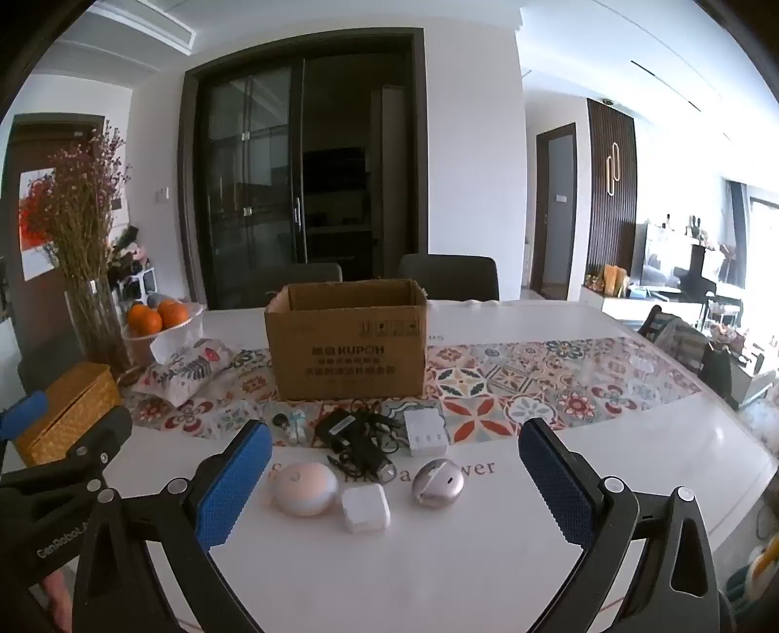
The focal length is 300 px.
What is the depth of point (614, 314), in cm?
220.3
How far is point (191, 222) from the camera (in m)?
1.532
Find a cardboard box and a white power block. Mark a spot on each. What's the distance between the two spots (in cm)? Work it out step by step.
Cardboard box: pixel (355, 339), depth ≈ 41.7 cm
White power block: pixel (428, 440), depth ≈ 35.7 cm
Gap in the image plane ≈ 15.8 cm
Depth gap = 41.7 - 35.7 = 6.0 cm
Distance = √(gap in the image plane² + depth gap²) = √(15.8² + 6.0²) = 16.9 cm
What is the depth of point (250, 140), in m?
1.417
